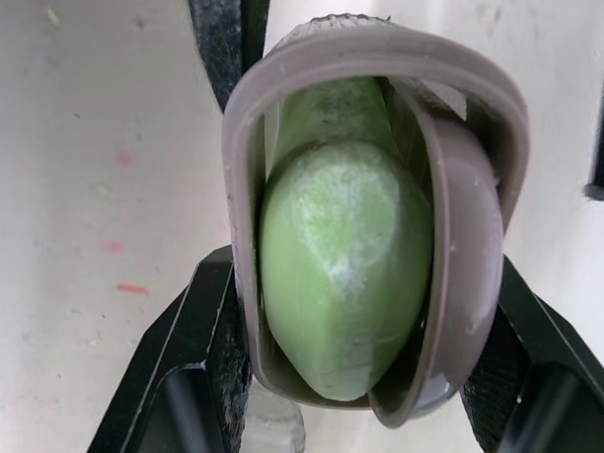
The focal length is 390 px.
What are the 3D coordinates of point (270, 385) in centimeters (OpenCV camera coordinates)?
(-0.6, 3.0, 7.2)

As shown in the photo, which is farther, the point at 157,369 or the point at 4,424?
the point at 4,424

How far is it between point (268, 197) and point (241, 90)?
0.017 m

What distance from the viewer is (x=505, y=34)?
0.183 m

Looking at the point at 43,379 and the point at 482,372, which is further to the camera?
the point at 43,379

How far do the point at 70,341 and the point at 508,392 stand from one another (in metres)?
0.161

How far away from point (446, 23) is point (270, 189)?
6.26 inches

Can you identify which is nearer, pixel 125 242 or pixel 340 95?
pixel 340 95

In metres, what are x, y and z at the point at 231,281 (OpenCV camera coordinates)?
(-0.013, 0.010, 0.069)

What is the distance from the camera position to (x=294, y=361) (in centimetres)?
6.4

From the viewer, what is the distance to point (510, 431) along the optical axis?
61 mm

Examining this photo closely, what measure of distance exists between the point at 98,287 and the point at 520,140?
0.156m

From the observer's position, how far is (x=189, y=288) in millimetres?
67

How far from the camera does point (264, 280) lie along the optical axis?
63 mm

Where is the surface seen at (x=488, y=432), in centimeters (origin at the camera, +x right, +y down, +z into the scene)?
(3.2, 3.6, 6.6)

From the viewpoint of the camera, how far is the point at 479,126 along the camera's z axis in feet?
0.206

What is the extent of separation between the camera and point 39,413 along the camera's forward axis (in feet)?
0.518

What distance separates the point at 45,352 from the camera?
0.155 meters

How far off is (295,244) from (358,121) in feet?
0.083

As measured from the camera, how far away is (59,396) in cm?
15.9
